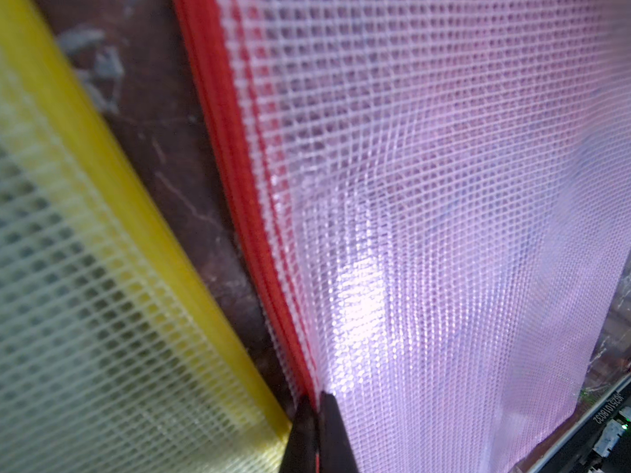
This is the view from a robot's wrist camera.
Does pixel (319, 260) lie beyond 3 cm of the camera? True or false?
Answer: true
